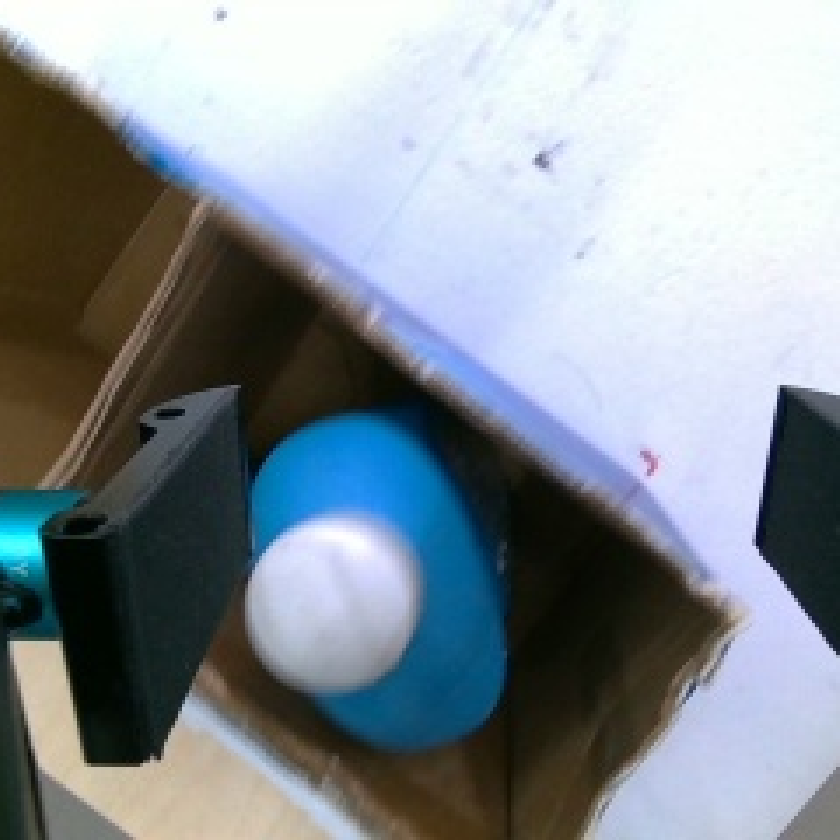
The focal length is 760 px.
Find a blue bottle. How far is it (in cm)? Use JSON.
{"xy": [379, 579], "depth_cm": 14.1}
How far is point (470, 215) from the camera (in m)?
0.326
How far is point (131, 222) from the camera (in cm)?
33.6
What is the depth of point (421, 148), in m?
0.326
